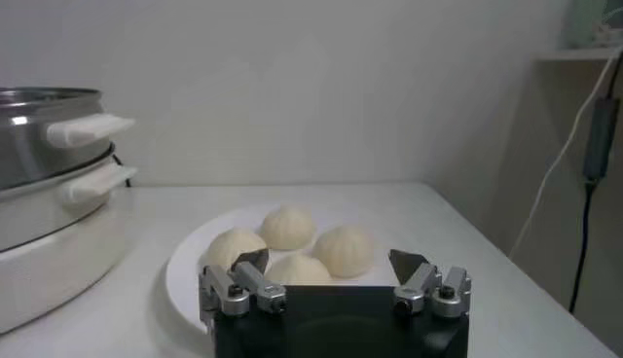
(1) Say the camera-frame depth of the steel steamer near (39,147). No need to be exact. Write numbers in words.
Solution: twelve inches
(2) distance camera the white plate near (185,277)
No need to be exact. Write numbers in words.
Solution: fifteen inches
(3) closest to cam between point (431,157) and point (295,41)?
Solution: point (295,41)
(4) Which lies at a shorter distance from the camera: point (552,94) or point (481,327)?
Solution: point (481,327)
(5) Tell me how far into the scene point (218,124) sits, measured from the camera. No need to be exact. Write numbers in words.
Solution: twenty-six inches
